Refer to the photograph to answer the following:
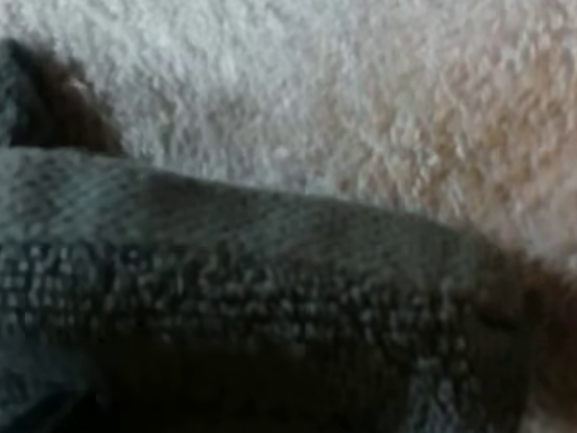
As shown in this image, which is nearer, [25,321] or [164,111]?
[25,321]

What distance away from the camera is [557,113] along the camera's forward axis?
0.114m

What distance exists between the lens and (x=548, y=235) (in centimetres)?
11.8

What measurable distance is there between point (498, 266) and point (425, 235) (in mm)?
10

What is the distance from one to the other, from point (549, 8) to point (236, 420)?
0.064 m

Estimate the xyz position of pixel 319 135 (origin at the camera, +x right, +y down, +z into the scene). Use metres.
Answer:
(0.005, -0.012, 0.133)

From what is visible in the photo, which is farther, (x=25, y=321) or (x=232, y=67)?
(x=232, y=67)

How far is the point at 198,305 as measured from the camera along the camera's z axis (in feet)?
0.341

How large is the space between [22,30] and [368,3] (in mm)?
68

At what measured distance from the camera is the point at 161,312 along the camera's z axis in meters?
0.103

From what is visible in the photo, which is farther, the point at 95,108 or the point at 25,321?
the point at 95,108

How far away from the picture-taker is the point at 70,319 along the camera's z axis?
103mm

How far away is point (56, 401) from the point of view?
0.102m

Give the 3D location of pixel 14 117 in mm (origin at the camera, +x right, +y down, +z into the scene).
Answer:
(-45, -16, 150)

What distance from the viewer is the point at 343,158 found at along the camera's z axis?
132 mm

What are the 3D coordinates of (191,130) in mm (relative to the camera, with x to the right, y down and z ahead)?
(-16, -14, 146)

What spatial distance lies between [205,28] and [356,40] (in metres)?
0.026

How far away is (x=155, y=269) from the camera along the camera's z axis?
0.342ft

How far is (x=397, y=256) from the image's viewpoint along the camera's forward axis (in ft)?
0.367

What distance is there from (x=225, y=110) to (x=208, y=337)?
0.048 meters
